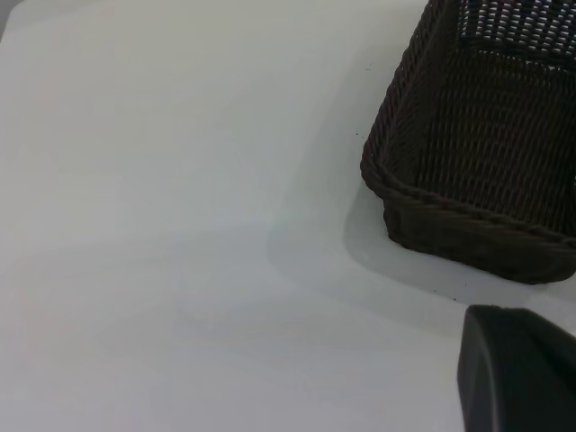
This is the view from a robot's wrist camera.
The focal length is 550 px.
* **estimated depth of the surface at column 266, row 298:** 436 millimetres.
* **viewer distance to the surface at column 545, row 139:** 516 millimetres.
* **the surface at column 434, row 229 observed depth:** 401 millimetres.
